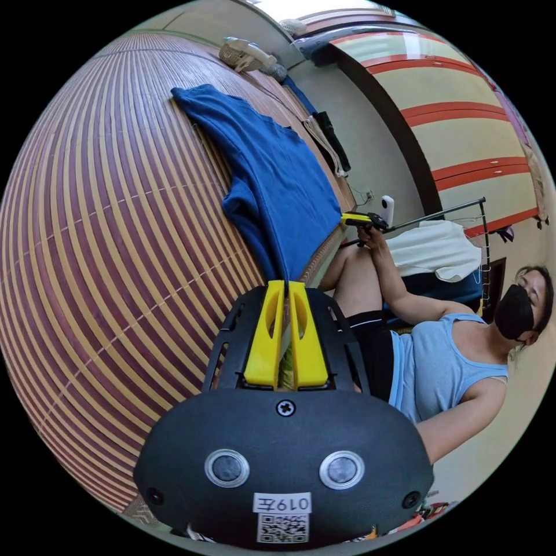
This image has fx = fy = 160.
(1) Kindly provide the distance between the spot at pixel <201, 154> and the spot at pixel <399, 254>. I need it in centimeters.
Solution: I'd say 163.7 cm.
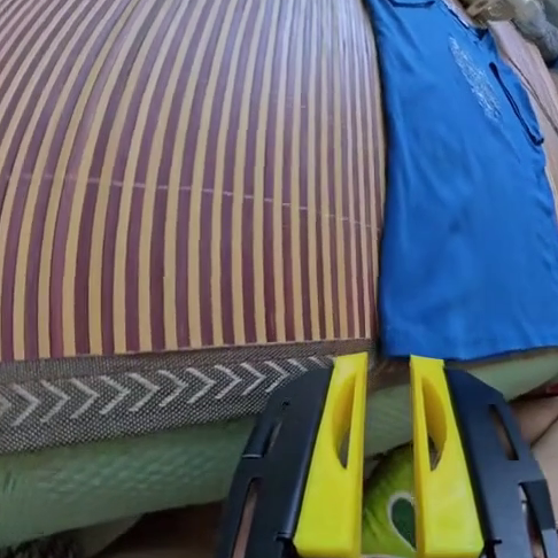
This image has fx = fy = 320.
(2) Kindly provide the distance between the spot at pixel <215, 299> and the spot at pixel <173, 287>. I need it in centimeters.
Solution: I'd say 3.2 cm.
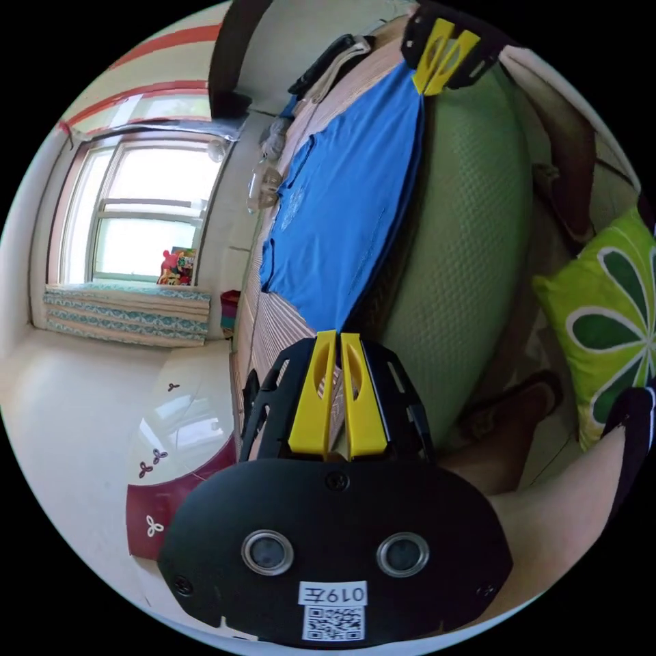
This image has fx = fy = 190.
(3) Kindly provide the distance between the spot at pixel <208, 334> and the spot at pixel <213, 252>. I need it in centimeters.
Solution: I'd say 127.4 cm.
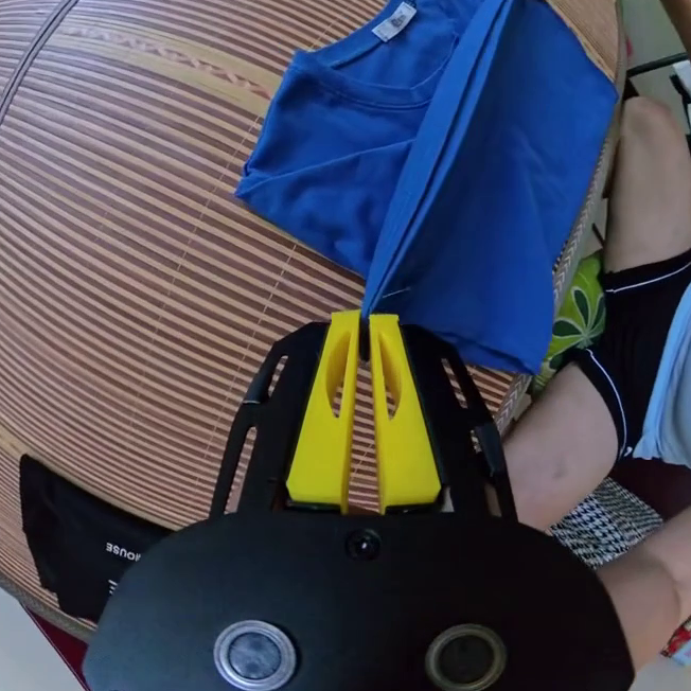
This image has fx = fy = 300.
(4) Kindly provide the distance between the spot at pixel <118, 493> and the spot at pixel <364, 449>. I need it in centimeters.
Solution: I'd say 41.2 cm.
